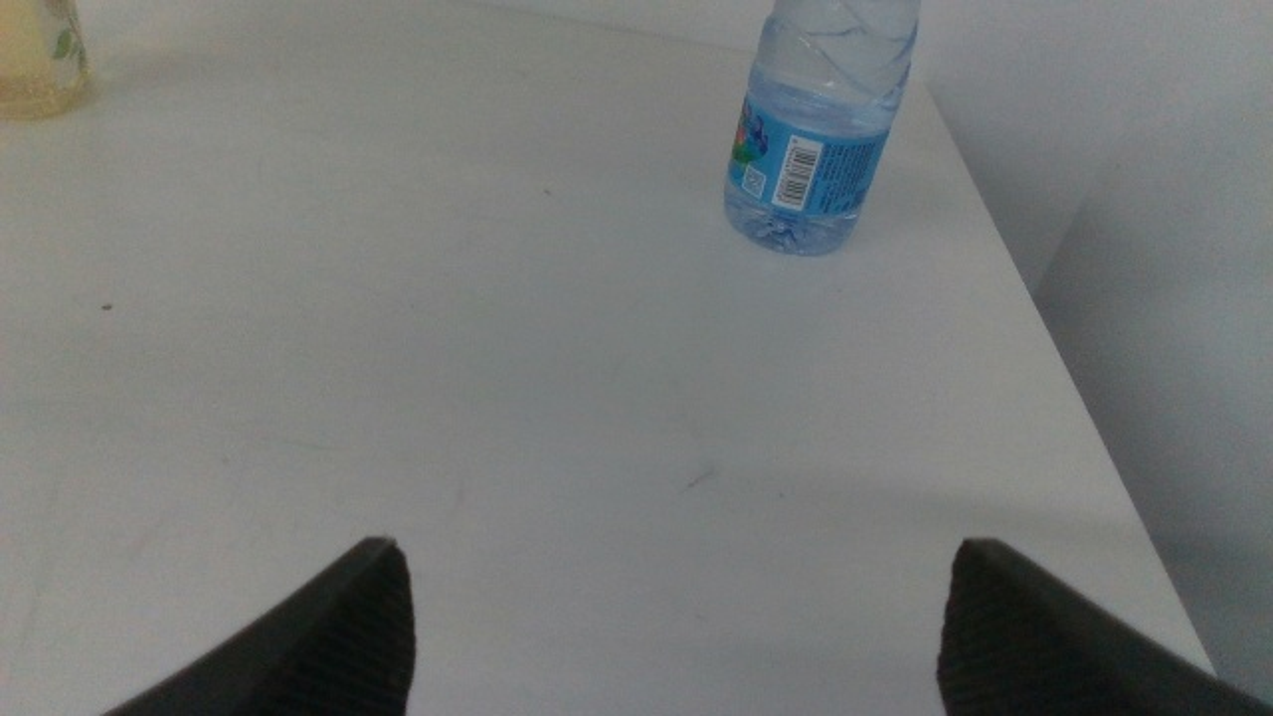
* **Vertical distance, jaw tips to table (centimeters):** 11.3
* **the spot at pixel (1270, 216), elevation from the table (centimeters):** 2.2
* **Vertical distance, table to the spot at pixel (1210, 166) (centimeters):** 2.0
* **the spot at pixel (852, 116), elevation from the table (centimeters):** 6.8
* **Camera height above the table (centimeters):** 21.1
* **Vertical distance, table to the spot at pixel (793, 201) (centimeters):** 2.7
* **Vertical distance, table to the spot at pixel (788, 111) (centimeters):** 6.4
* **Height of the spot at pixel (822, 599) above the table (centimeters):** 0.0
